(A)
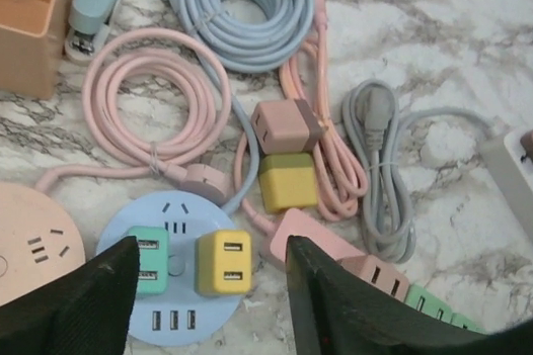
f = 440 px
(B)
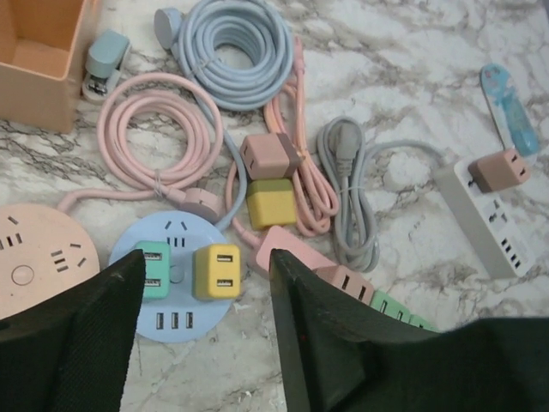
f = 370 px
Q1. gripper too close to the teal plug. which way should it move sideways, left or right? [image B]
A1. Right

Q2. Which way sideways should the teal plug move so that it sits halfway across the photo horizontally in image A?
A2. Right

